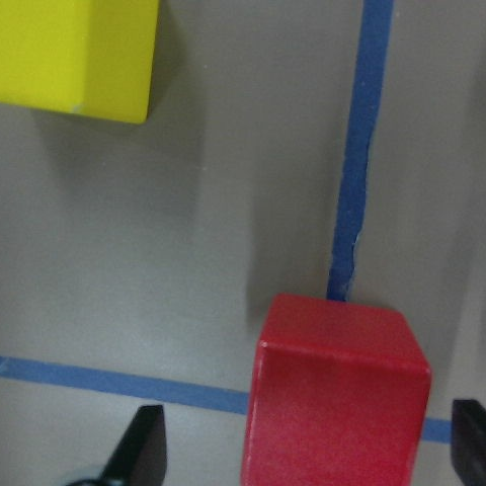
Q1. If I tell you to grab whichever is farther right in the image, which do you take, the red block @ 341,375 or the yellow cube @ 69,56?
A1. the red block

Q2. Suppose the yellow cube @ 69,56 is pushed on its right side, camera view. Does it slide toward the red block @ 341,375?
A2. no

